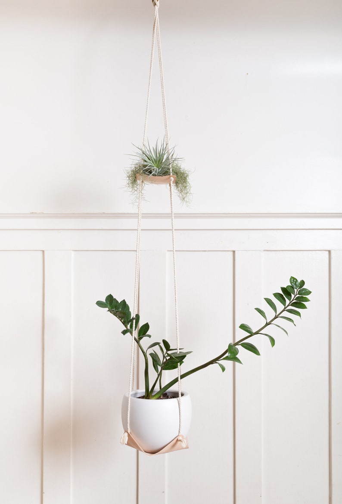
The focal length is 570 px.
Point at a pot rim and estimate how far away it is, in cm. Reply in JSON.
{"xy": [143, 392], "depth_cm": 153.9}
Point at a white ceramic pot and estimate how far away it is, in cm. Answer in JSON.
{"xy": [156, 418], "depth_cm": 139.5}
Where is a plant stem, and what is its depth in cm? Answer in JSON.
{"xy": [222, 354], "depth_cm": 147.0}
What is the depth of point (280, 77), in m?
1.773
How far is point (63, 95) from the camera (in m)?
1.753
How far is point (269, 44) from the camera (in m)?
1.777
